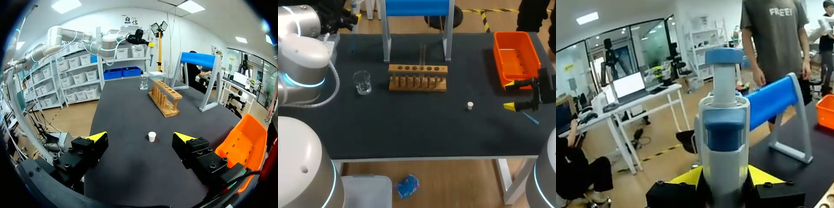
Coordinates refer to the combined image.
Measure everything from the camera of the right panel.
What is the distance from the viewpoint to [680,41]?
4813mm

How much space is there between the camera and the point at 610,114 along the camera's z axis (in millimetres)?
1521

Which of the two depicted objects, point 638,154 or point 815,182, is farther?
point 638,154

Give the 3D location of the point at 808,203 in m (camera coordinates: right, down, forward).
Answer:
(0.265, 0.251, 0.299)

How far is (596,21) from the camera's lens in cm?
405.0

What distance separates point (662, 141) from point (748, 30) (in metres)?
1.855

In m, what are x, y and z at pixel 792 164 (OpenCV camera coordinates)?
(0.292, 0.189, 0.442)

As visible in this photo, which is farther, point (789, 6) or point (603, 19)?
point (603, 19)

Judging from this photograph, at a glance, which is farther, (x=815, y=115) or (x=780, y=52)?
(x=780, y=52)

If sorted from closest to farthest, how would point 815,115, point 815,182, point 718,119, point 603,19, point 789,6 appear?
point 718,119 < point 815,182 < point 815,115 < point 789,6 < point 603,19

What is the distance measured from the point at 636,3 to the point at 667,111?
301.8 cm

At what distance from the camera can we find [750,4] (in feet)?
2.956

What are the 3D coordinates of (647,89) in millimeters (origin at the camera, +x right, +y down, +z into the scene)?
(-554, -161, 1945)

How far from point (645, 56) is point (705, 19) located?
2418mm

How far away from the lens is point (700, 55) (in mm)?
4651

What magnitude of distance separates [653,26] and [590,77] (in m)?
2.749

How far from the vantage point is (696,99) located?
143.73 inches

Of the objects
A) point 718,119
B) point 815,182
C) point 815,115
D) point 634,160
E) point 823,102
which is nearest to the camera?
point 718,119

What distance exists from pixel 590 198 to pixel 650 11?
17.726ft

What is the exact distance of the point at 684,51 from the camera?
16.123 feet

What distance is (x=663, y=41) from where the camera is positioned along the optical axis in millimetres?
5740

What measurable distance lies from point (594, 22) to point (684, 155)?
4683mm

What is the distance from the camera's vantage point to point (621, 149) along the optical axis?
1.656 metres
